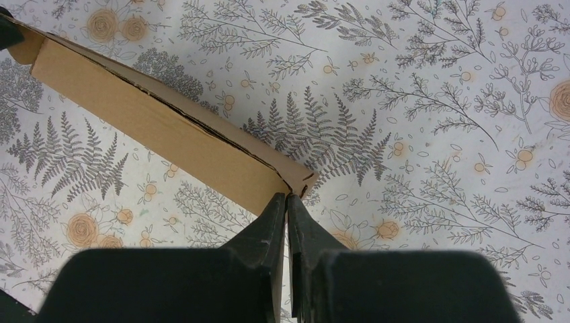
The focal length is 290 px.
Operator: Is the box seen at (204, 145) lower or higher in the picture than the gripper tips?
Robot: higher
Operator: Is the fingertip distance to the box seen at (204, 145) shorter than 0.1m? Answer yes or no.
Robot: yes
